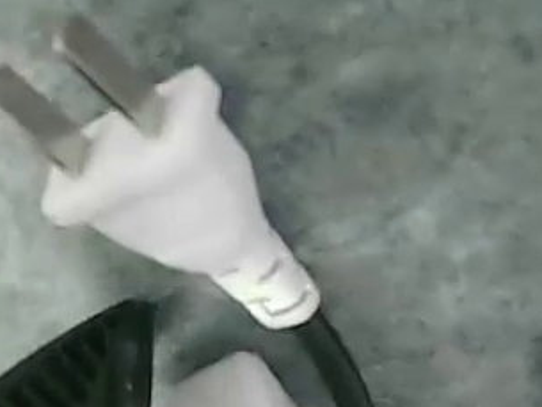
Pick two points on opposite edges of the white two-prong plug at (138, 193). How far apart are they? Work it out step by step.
True span ≈ 2.3 cm
Endpoints: (73, 225), (241, 144)
Apparent span = √((241 - 73)² + (225 - 144)²) = 187 px
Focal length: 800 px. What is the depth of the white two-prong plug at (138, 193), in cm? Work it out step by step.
Depth = focal length · true span / apparent span = 800 · 2.3 / 187 = 9.8 cm
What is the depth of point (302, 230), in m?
0.114
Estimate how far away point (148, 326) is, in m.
0.117
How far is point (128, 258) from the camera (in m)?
0.117
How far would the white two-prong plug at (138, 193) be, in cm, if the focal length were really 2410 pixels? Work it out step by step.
Depth = focal length · true span / apparent span = 2410 · 2.3 / 187 = 29.6 cm
